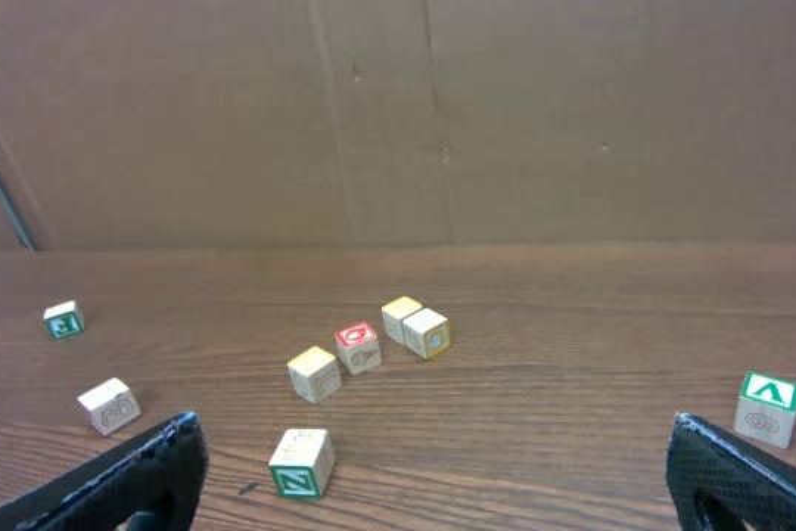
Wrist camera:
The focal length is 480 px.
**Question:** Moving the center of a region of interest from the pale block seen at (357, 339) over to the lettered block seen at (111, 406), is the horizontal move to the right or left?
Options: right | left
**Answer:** left

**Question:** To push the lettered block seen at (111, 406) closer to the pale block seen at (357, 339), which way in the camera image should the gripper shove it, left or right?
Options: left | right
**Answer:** right

